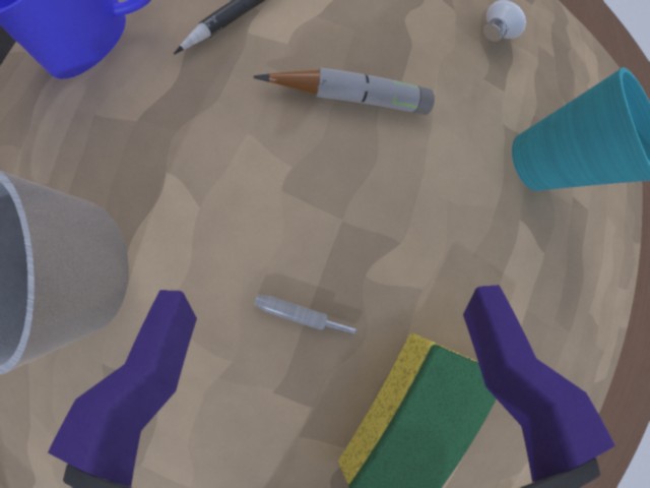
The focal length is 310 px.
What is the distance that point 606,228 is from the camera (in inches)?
8.56

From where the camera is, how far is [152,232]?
0.14 meters

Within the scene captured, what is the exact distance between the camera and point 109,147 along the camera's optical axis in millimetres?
140

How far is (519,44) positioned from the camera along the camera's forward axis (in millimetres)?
205

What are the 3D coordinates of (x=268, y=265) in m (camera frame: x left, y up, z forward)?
(0.029, -0.011, 0.155)

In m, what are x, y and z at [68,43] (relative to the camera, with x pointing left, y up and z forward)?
(0.150, 0.117, 0.105)

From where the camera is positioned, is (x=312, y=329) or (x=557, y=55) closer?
(x=312, y=329)

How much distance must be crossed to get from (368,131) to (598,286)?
0.876 feet

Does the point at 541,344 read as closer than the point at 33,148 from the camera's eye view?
No

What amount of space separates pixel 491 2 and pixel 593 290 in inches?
11.67

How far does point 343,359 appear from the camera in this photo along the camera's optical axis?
16.1 cm

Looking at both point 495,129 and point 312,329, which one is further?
point 495,129

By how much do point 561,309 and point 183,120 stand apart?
306 mm

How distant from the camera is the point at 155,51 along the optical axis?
146 millimetres

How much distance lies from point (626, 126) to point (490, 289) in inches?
4.78

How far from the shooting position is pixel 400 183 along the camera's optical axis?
171mm

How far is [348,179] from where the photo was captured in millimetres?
165

